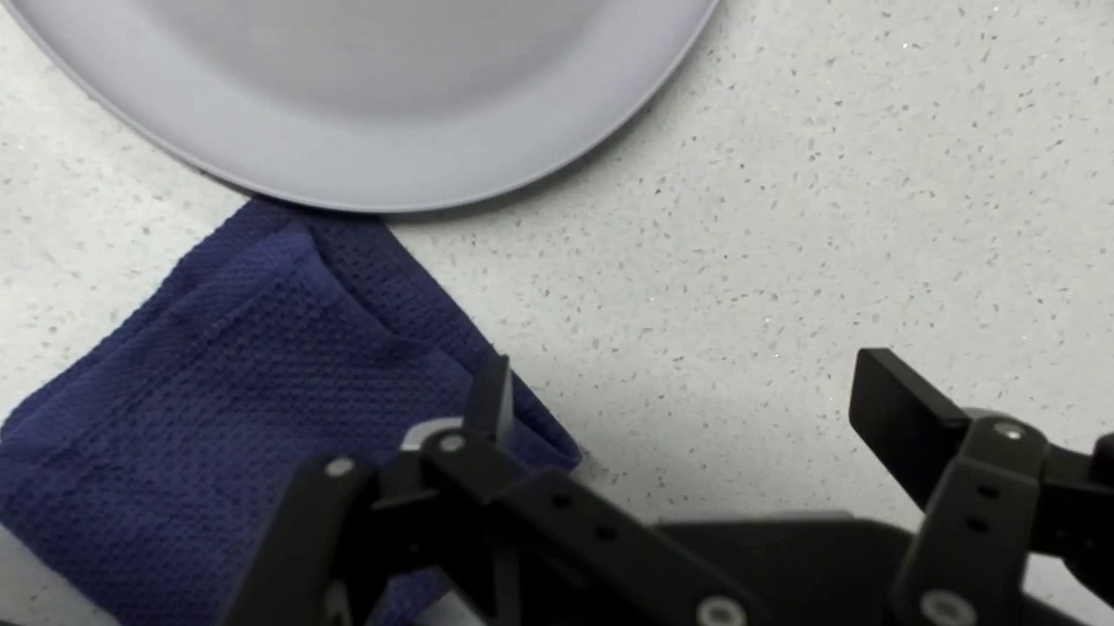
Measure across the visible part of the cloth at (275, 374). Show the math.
True size ≈ 18.4 cm
Edges: (51, 566), (412, 258)
Apparent size = √((412 − 51)² + (566 − 258)²) = 475 px
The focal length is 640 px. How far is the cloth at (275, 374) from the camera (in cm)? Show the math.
Depth = focal length × true size ÷ apparent size = 640 × 18.4 ÷ 475 = 24.8 cm
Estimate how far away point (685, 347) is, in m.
0.28
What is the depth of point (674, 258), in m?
0.27
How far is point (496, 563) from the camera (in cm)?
9.6
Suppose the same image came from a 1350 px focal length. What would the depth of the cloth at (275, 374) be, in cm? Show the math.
Depth = focal length × true size ÷ apparent size = 1350 × 18.4 ÷ 475 = 52.3 cm
